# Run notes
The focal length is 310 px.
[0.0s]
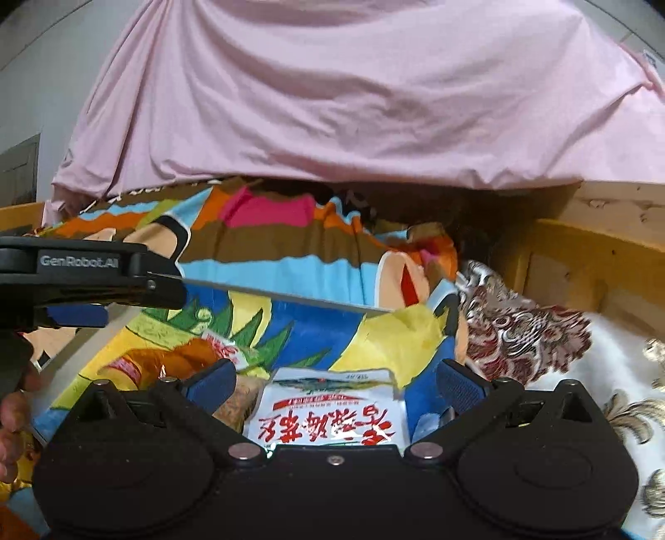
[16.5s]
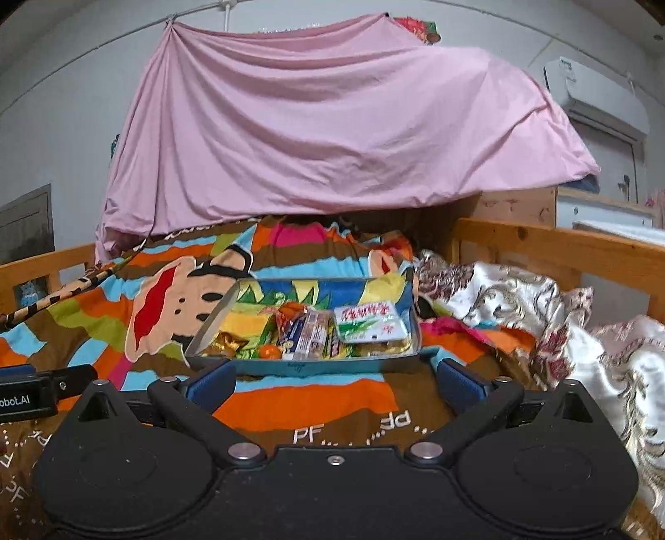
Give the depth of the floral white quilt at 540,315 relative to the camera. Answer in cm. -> roughly 34.9 centimeters
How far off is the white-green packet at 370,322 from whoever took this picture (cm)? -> roughly 45.2 centimeters
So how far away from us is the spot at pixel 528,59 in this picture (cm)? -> roughly 98.7 centimeters
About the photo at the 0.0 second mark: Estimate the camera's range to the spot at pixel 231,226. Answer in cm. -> roughly 40.9 centimeters
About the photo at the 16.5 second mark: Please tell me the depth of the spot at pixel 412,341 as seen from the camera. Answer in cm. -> roughly 44.7 centimeters
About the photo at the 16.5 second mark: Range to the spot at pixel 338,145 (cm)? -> roughly 72.8 centimeters
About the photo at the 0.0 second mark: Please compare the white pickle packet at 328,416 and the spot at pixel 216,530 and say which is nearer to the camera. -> the spot at pixel 216,530
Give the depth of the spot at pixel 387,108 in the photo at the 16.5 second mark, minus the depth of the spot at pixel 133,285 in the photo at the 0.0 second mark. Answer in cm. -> 59.2 centimeters
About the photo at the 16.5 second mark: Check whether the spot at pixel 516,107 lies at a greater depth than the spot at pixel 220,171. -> no
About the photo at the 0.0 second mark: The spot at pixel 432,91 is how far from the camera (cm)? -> roughly 37.0 centimeters
